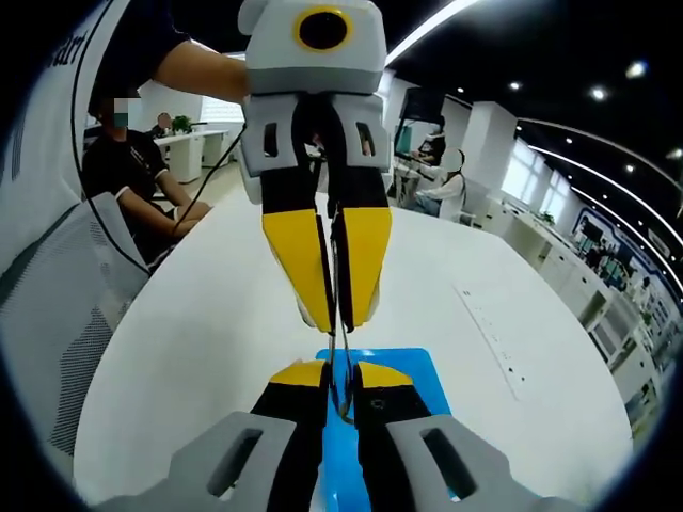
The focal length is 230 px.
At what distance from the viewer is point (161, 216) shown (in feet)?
1.811

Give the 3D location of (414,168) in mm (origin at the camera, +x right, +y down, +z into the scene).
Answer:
(697, -919, 2019)

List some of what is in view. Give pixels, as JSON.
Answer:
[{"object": "tweezers", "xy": [345, 410]}]

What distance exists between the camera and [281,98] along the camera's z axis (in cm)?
9.8

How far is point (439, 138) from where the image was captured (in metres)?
2.124

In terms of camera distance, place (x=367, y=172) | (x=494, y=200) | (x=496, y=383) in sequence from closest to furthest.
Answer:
1. (x=367, y=172)
2. (x=496, y=383)
3. (x=494, y=200)

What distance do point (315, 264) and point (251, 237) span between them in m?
0.394

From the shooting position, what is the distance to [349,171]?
94 millimetres

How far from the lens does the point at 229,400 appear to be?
0.564 ft

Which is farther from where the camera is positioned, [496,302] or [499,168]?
[499,168]

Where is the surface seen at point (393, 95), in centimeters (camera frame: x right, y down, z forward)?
(95.4, -320.6, 343.4)

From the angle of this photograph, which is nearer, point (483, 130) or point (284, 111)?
point (284, 111)

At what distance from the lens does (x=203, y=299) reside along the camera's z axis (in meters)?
0.268

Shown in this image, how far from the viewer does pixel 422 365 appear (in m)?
0.214

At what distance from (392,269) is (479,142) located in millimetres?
4156

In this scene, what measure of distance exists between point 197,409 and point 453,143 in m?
5.064

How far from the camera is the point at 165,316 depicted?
0.729 feet

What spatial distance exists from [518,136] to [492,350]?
5.589 meters
